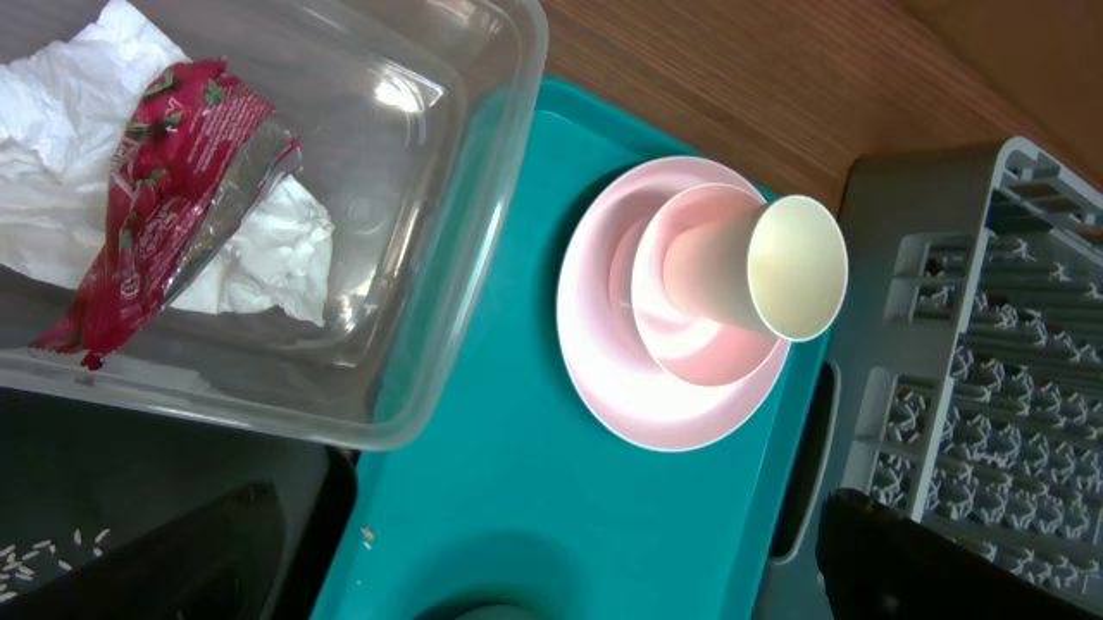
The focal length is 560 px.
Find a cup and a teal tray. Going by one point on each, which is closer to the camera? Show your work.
Cup: at (755, 264), depth ≈ 29.8 cm
Teal tray: at (569, 524), depth ≈ 35.6 cm
Compare the depths: 29.8 < 35.6
Answer: cup
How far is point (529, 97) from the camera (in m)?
0.217
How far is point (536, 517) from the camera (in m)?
0.347
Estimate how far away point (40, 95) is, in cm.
20.7
